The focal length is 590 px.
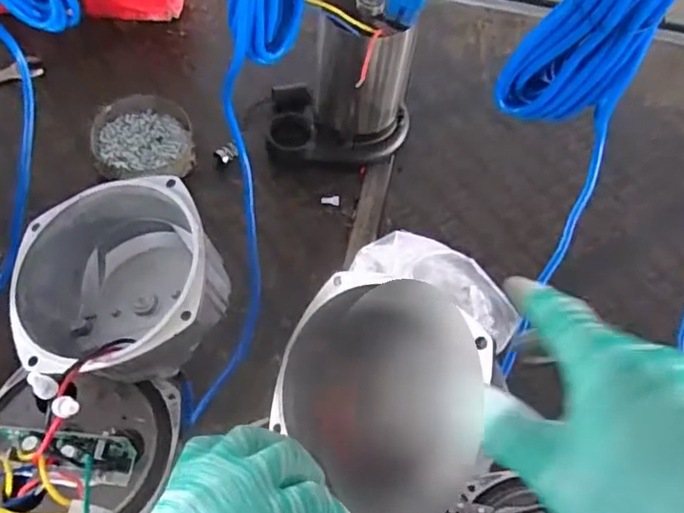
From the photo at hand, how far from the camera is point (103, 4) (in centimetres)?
100.4

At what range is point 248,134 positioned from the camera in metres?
0.827

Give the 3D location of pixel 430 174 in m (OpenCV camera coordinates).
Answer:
(0.120, -0.111, 0.812)

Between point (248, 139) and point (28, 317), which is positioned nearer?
point (28, 317)

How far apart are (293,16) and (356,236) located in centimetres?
33.4

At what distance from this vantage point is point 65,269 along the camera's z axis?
1.369 feet

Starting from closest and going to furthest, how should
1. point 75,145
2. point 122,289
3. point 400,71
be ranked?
point 122,289, point 400,71, point 75,145

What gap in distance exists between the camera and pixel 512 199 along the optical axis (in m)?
0.795

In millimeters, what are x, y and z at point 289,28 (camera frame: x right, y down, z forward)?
(-46, -198, 519)

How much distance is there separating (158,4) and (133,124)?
273mm

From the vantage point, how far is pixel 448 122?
0.905m

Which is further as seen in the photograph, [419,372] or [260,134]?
[260,134]

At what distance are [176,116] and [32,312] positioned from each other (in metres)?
0.515

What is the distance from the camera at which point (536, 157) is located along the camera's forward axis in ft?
2.883

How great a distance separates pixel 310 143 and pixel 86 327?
486 millimetres

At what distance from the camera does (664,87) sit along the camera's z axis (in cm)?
102.6

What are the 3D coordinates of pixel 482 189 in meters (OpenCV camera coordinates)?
(0.188, -0.089, 0.802)

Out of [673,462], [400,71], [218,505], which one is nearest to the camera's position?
[673,462]

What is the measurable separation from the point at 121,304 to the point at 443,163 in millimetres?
528

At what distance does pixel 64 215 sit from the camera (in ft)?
1.318

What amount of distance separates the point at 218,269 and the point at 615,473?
27.7 cm

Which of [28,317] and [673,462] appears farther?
[28,317]

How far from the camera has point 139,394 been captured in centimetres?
40.6
